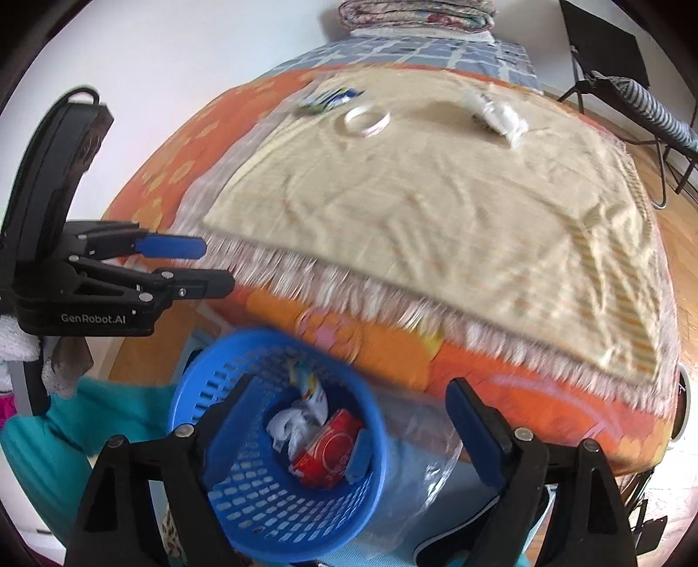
depth from camera for the spot at pixel (234,515)
No need to be exact. Tell me briefly. -> It's 22 centimetres away.
What's the range from the camera to the spot at pixel (452,331)? No need to be exact. Tell me briefly. -> Roughly 18 centimetres from the viewpoint.
Need depth of the spot at pixel (473,295) from the camera. No need to be exact. Tell me briefly. -> The depth is 18 centimetres.
How do the spot at pixel (527,380) and the spot at pixel (357,457) compare, which is closer to the camera? Tell me briefly. -> I'd say the spot at pixel (527,380).
Camera-to-spot at pixel (498,389) range? No need to be exact. Tell me briefly. -> It's about 16 centimetres away.
In this photo, does the spot at pixel (531,416) lie less than 6 centimetres from the point the shot was taken from? -> no
Calculate the distance from the spot at pixel (452,331) to the spot at pixel (531,416). No need to be exact. Tell me briefly. -> Looks like 9 centimetres.
